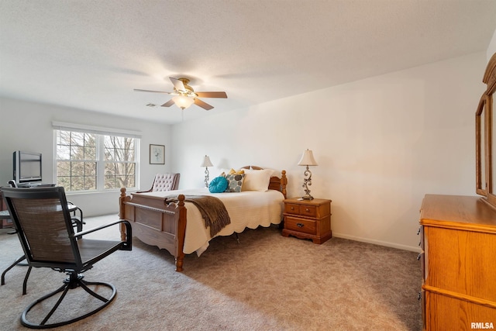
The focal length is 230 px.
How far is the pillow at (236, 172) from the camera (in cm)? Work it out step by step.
Opposite edges: (228, 171), (244, 171)
Actual size ~ 31.0 cm
Size in the image = 244 - 228 = 16 px
Depth = focal length * actual size / size in the image = 230 * 31.0 / 16 = 445.6 cm
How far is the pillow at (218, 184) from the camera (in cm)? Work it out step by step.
Opposite edges: (208, 184), (228, 184)
Actual size ~ 34.4 cm
Size in the image = 228 - 208 = 20 px
Depth = focal length * actual size / size in the image = 230 * 34.4 / 20 = 395.6 cm
